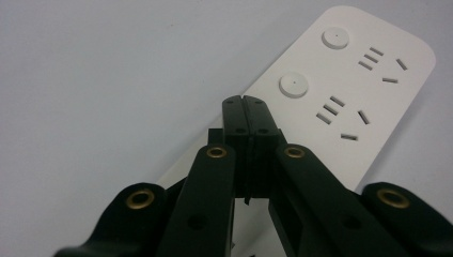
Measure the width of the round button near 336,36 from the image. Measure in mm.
15 millimetres
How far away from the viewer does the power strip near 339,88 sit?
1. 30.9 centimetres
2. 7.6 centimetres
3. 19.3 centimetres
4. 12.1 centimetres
4
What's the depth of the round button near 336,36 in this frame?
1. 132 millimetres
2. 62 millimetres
1
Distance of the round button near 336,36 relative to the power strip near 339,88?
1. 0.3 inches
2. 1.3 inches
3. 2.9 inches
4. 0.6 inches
2
